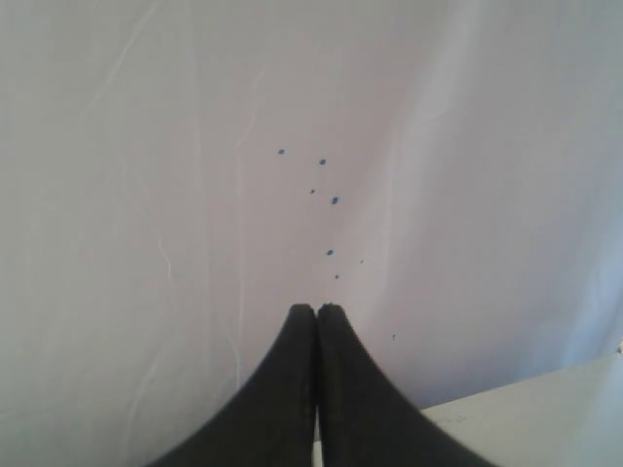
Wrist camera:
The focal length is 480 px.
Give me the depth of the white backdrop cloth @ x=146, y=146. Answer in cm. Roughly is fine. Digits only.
49

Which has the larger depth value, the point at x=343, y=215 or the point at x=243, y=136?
point at x=343, y=215

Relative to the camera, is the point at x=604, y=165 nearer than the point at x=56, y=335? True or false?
False

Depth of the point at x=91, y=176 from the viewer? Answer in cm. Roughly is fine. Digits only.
48

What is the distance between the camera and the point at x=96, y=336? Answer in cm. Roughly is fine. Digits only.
55

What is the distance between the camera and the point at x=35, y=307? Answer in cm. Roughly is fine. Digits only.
51

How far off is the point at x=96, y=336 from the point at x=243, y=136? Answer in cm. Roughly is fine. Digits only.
28

